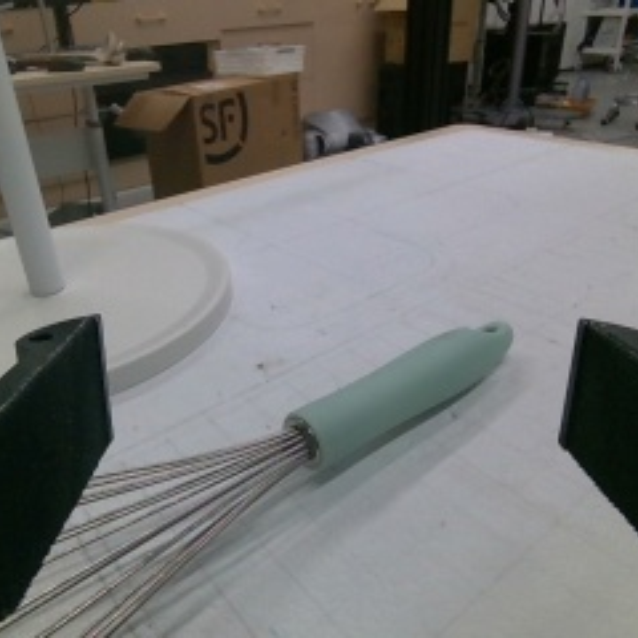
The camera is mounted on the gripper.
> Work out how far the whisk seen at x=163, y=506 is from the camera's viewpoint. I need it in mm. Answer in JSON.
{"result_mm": 200}
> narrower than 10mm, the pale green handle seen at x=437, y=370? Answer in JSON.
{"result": false}
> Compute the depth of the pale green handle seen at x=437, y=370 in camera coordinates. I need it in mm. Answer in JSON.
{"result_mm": 229}
